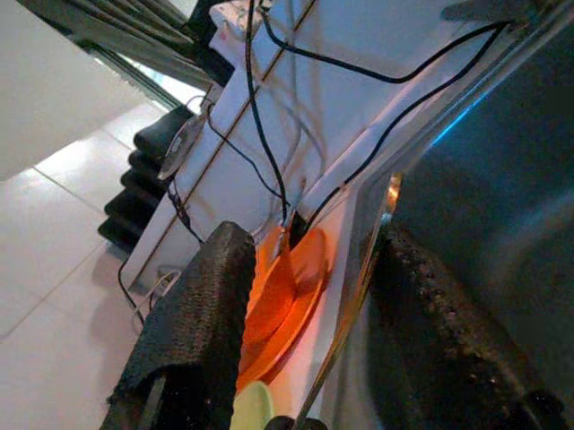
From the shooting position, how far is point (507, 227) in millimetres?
425

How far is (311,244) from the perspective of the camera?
486 millimetres

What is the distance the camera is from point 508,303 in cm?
39.5

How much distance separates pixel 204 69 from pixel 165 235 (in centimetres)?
36.4

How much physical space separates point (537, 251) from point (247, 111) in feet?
1.390

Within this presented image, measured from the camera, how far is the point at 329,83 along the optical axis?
50.3cm

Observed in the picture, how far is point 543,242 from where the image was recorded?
1.328ft

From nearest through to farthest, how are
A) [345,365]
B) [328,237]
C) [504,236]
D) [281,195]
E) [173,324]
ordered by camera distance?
[173,324], [345,365], [504,236], [328,237], [281,195]

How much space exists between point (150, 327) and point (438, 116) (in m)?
0.434

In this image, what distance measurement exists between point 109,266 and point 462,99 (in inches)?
33.49

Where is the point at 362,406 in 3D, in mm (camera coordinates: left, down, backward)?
(-51, 133, -237)

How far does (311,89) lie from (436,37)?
171 millimetres

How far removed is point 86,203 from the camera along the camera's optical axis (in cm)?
95.9

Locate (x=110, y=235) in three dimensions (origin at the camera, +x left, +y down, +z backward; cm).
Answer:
(42.0, 6.3, -85.0)

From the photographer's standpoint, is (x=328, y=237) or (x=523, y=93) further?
(x=328, y=237)

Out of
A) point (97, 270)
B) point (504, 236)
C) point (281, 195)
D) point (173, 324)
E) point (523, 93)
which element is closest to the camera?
point (173, 324)

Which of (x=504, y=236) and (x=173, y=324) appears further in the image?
(x=504, y=236)

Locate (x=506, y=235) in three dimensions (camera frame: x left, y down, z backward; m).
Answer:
(-0.264, 0.032, -0.425)

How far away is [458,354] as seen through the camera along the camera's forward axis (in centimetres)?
6.1

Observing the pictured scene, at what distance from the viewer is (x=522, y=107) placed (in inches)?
14.44

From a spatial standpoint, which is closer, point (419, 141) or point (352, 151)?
point (419, 141)

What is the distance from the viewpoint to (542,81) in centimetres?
35.0

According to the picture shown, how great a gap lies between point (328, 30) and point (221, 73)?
201 mm
